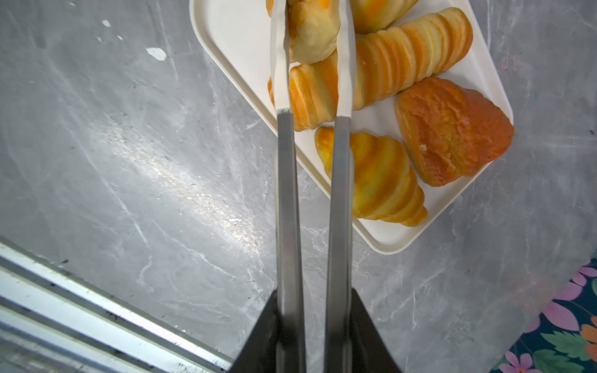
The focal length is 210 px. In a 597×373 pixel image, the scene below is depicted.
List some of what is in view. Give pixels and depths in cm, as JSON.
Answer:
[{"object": "tray", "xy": [238, 39], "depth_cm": 17.7}, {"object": "ribbed roll", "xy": [417, 58], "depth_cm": 18.3}, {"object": "pale pastry", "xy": [313, 35], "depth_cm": 12.2}, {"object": "croissant", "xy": [381, 174], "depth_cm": 18.3}, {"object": "brown triangular puff", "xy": [452, 129], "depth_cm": 19.8}]

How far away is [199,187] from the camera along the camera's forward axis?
0.197 metres

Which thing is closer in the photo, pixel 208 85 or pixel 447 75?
pixel 208 85

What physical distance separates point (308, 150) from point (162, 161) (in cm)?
13.3

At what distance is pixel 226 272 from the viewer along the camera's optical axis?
8.62 inches

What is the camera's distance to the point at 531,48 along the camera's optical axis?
0.819 feet

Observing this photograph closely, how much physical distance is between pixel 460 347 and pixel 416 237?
9.00 inches

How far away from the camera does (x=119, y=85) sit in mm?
168

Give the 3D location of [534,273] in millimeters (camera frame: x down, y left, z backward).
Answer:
(142, -356, -335)

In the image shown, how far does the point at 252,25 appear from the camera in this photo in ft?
0.582

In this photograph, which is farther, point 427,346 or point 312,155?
point 427,346

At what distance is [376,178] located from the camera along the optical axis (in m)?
0.182

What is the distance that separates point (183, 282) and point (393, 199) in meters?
0.219

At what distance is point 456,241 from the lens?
283 mm

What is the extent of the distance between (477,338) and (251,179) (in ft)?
1.383

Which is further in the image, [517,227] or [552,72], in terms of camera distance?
[517,227]

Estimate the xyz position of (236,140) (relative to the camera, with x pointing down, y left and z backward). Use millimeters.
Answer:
(-35, 71, -196)

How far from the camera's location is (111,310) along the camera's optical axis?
199 mm
